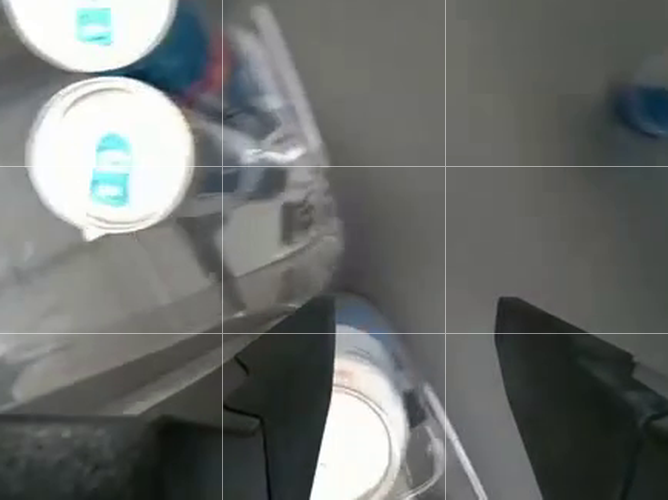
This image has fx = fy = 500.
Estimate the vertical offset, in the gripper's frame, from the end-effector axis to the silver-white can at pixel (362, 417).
Down by 79 mm
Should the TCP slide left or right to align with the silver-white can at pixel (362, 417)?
Left
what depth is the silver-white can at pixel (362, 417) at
190 mm
